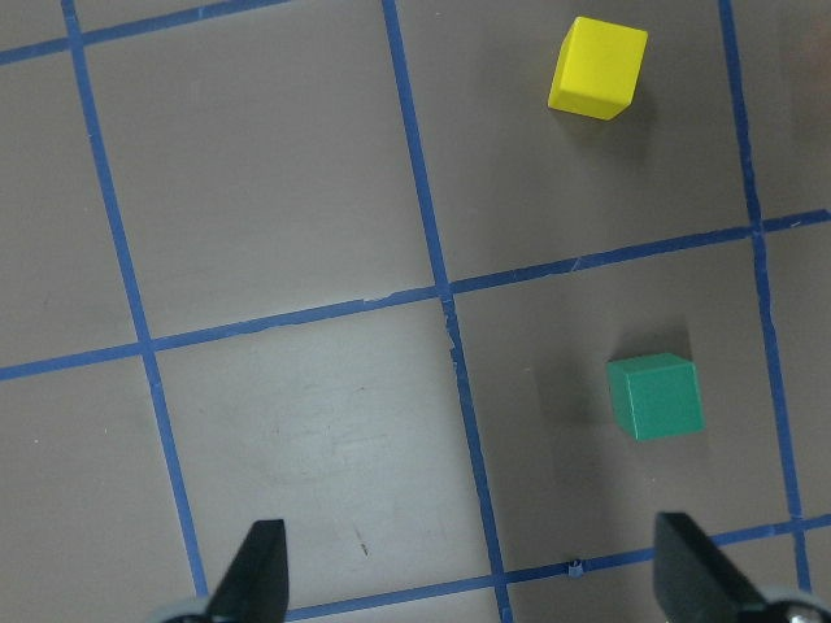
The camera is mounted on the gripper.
required jaw opening for the green cube located at (x=656, y=396) (centimeters)	6
viewer distance to the yellow cube located at (x=601, y=52) (centimeters)	40
the green cube located at (x=656, y=396) depth from viewpoint (centimeters)	42
